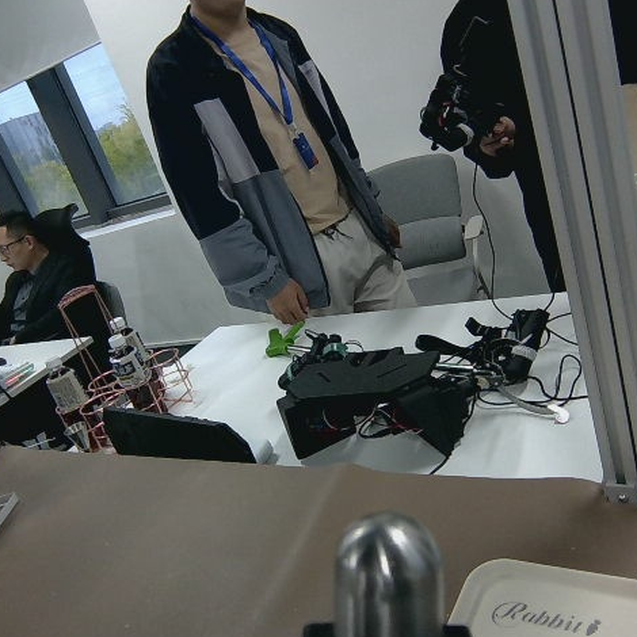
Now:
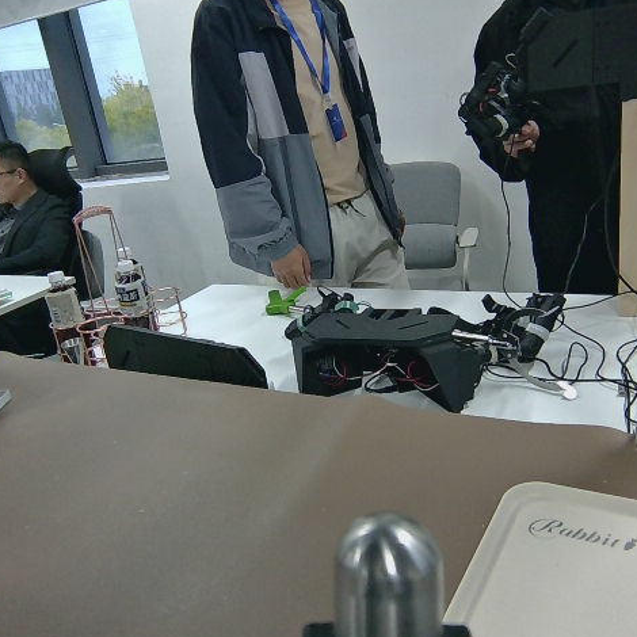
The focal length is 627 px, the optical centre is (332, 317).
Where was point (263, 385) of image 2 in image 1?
[249, 459]
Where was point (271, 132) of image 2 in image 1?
[242, 174]
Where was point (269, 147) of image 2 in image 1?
[242, 189]
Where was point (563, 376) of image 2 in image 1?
[556, 395]
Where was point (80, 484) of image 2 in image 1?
[74, 599]
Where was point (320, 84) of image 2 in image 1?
[282, 116]
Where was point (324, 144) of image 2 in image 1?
[298, 175]
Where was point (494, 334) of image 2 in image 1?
[479, 361]
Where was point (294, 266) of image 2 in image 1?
[289, 302]
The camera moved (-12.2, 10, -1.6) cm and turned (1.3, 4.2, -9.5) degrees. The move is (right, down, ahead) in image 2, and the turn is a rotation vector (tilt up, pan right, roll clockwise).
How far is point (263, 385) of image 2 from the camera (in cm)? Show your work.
Same point in image 1: (249, 459)
Lens distortion: small
Without the rotation = (249, 459) rotated by (-1.3, -4.2, 9.5) degrees = (177, 456)
Disparity in x = 177 - 263 = -86 px
Pixels from centre = 177 - 332 = -155 px
Depth = (focal length × move right - pixels from centre × move ahead) / disparity = (627 × (-12.2) - (-155) × (-1.6)) / (-86) = (-7649.4 - 248) / (-86) = -7897.4 / (-86) = 91.8 cm
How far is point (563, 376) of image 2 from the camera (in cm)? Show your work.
Same point in image 1: (556, 395)
Lens distortion: small
Without the rotation = (556, 395) rotated by (-1.3, -4.2, 9.5) degrees = (490, 439)
Disparity in x = 490 - 563 = -73 px
Pixels from centre = 490 - 332 = 158 px
Depth = (focal length × move right - pixels from centre × move ahead) / disparity = (627 × (-12.2) - 158 × (-1.6)) / (-73) = (-7649.4 - (-252.8)) / (-73) = -7396.6 / (-73) = 101.3 cm
